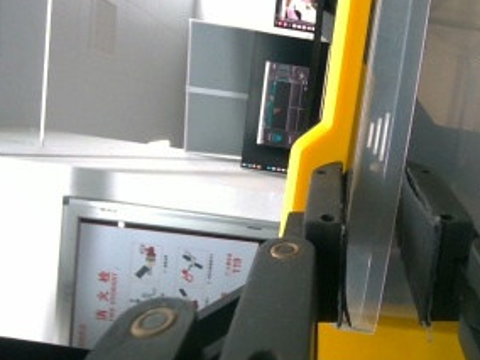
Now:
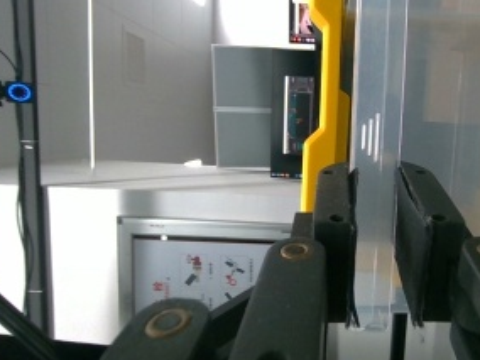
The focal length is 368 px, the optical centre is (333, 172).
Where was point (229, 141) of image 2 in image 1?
[199, 124]
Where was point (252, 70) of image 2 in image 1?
[232, 51]
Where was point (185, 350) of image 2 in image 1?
on the gripper
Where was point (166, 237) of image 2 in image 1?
[123, 224]
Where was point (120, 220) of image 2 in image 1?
[67, 201]
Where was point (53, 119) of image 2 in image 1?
[1, 80]
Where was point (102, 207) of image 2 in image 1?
[50, 184]
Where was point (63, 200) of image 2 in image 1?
[0, 172]
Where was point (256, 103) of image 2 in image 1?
[232, 87]
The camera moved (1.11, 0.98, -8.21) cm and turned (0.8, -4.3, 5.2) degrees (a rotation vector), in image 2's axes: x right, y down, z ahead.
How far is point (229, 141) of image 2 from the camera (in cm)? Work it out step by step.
Match in image 1: (199, 124)
Lens distortion: small
With the camera's turn undone = (199, 124) rotated by (-0.8, 4.3, -5.2) degrees = (226, 141)
Disparity in x = 226 - 229 = -3 px, too small to triangulate
Depth ≈ 195.4 cm
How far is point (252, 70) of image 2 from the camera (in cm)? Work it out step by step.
Match in image 1: (232, 51)
Lens distortion: small
With the camera's turn undone = (232, 51) rotated by (-0.8, 4.3, -5.2) degrees = (251, 67)
Disparity in y = 67 - 70 = -3 px, too small to triangulate
Depth ≈ 189.5 cm
